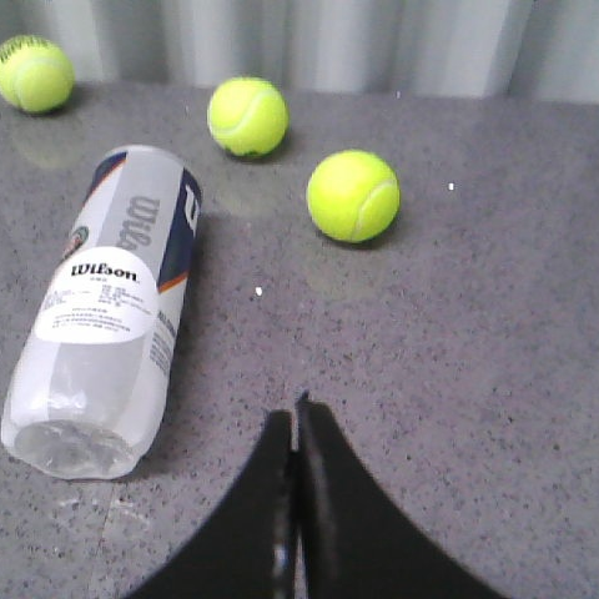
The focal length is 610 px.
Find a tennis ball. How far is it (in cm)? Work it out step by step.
Position in the image: (33, 71)
Endpoints: (16, 106), (48, 42)
Apparent span = √((48 − 16)² + (106 − 42)²) = 72 px
Real span ≈ 6.4 cm
Depth = focal length × real span / apparent span = 610 × 6.4 / 72 = 54.2 cm
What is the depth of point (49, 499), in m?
0.311
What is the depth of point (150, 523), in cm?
30.4
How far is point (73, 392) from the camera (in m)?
0.277
